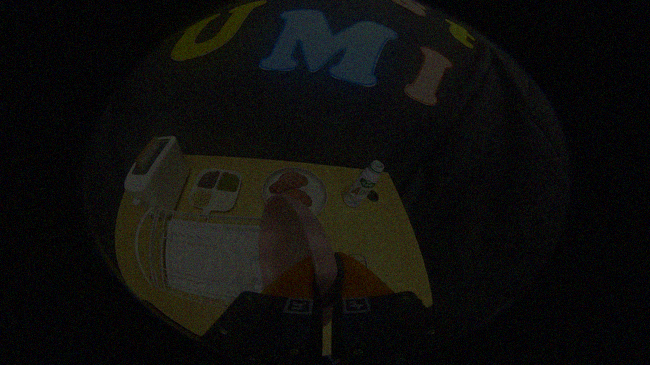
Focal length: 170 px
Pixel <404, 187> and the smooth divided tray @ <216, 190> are 37.9 inches apart.
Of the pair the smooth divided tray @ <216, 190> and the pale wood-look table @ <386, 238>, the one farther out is the pale wood-look table.
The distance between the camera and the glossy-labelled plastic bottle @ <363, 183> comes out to 18.1 inches.
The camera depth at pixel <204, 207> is 14.6 inches.
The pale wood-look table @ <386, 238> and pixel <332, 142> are 17.2 inches apart.
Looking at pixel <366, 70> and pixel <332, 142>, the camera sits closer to pixel <366, 70>.
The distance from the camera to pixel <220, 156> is 21.8 inches.
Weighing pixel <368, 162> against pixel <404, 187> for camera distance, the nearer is pixel <368, 162>.
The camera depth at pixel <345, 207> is 21.7 inches.
